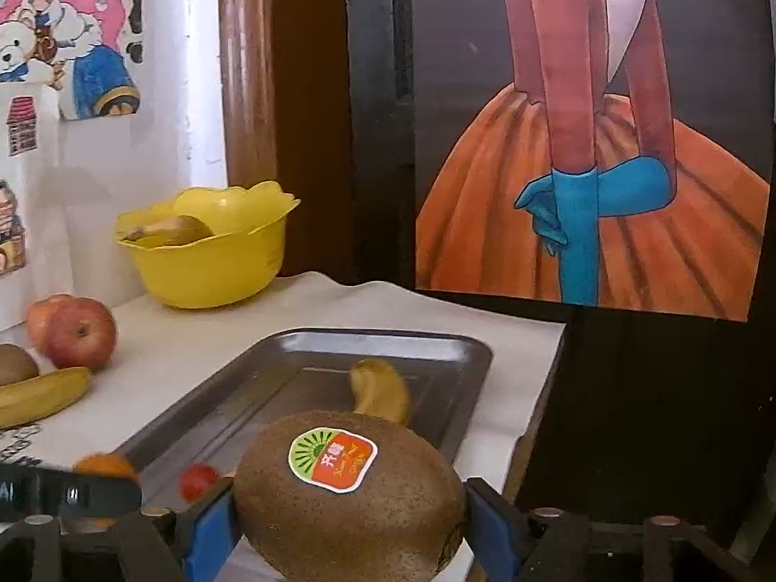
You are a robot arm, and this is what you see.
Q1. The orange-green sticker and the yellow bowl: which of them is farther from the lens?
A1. yellow bowl

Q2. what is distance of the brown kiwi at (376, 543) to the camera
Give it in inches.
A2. 4.4

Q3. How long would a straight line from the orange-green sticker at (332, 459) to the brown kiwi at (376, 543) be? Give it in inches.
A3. 0.8

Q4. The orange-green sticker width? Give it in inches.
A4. 0.7

